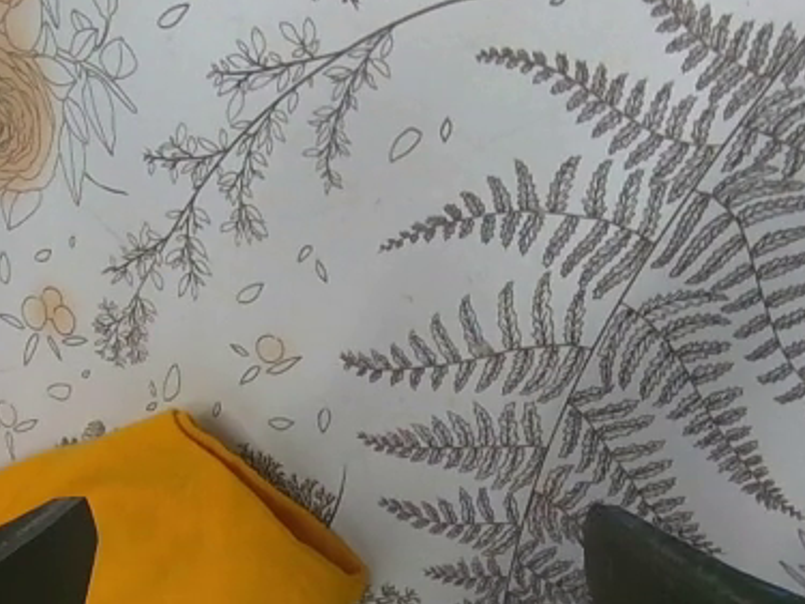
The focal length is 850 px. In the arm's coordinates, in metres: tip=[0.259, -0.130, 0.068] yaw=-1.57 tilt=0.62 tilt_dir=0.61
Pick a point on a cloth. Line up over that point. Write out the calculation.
Cloth: pixel (215, 572)
Spot straight below the gripper: (425, 419)
Offset right in the picture ≈ -0.052 m
Offset up in the picture ≈ -0.047 m
Picture right, in the arm's axes = (cos(yaw), sin(yaw)) = (cos(-1.57), sin(-1.57)) = (0.001, -1.000)
Picture up, in the arm's axes = (-sin(yaw), cos(yaw)) = (1.000, 0.001)
Move = offset right · picture right + offset up · picture up = -0.052 · (0.001, -1.000) + (-0.047) · (1.000, 0.001) = (-0.047, 0.052) m
New position = tip + move = (0.259, -0.130) + (-0.047, 0.052) = (0.212, -0.078) m
Distance to move = √((-0.047)² + 0.052²) = 0.070 m
Lined up before moving (within 0.02 m)? 0.070 ≥ 0.02, so no
